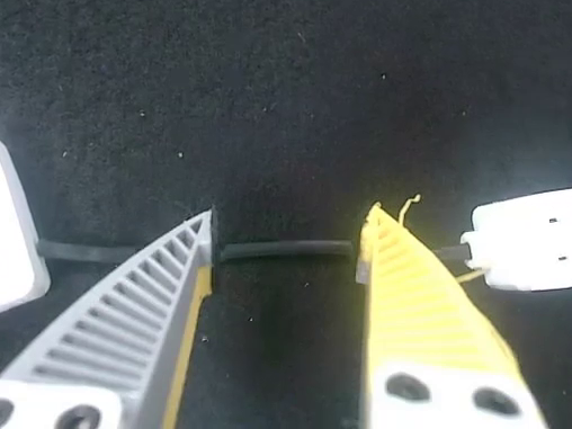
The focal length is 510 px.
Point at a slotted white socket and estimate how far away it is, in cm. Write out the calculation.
Location: (556, 237)
Edges: (542, 193), (560, 288)
Size in the image = sqrt((560 - 542)**2 + (288 - 193)**2) = 97 px
Real size ~ 3.1 cm
Depth = focal length * real size / size in the image = 510 * 3.1 / 97 = 16.3 cm
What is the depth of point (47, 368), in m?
0.080
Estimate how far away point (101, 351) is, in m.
0.085
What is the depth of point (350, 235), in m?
0.174
